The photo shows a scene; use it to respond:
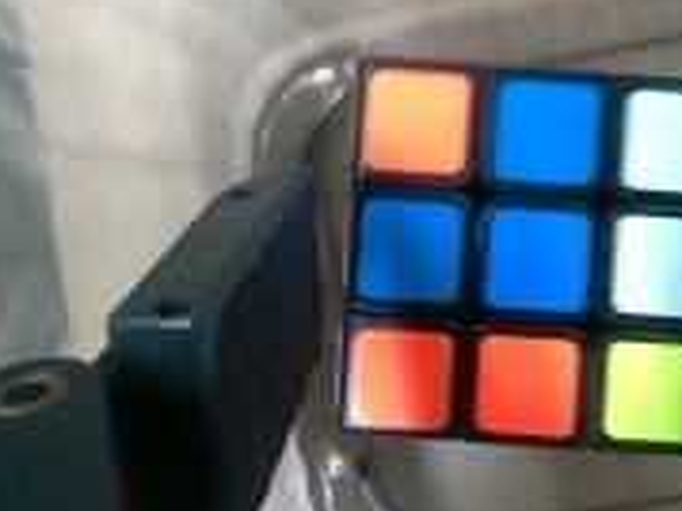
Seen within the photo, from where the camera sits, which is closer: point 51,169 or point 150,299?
point 150,299

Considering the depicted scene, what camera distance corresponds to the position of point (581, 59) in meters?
0.17

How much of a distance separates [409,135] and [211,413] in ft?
0.13

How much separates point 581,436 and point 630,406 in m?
0.02

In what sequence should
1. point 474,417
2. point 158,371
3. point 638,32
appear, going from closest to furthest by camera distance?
point 158,371
point 474,417
point 638,32

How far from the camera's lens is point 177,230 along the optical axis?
18.9cm

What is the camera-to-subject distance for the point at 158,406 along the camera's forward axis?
0.253ft

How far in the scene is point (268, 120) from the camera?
18.3 centimetres

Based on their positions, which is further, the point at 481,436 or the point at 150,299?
the point at 481,436

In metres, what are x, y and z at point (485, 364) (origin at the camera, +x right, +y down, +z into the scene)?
(0.017, 0.013, 0.098)

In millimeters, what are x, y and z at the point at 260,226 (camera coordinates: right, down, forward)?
(-8, -3, 92)

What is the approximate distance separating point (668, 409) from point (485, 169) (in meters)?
0.04

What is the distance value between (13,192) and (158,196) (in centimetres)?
3.4

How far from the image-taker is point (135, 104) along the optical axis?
0.19 metres

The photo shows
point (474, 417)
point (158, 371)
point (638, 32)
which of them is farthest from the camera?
point (638, 32)

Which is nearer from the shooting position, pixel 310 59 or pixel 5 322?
pixel 310 59

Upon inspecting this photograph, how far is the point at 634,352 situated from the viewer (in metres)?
0.09

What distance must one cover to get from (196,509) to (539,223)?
0.157 feet

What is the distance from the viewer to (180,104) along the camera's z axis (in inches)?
7.32

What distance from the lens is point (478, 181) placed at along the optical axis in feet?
0.32

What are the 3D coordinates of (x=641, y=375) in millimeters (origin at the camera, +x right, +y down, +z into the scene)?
(35, 14, 94)

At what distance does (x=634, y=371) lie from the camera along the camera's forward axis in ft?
0.31

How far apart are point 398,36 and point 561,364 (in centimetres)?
10.1
